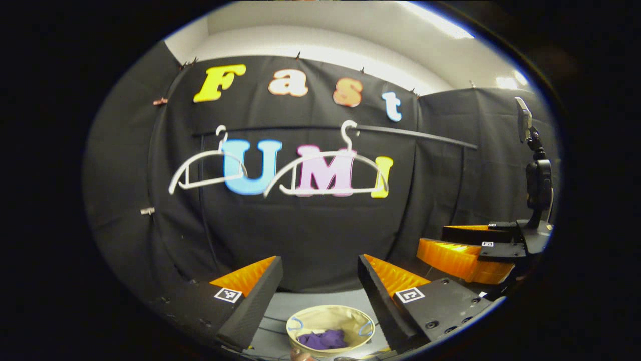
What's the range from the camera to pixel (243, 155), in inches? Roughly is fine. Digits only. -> 29
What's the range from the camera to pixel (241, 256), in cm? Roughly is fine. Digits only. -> 80
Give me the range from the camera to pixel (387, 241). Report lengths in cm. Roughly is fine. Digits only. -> 110
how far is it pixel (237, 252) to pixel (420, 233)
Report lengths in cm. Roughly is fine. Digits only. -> 130
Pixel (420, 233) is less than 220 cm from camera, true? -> Yes
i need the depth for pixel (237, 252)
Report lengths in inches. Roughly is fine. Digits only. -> 31
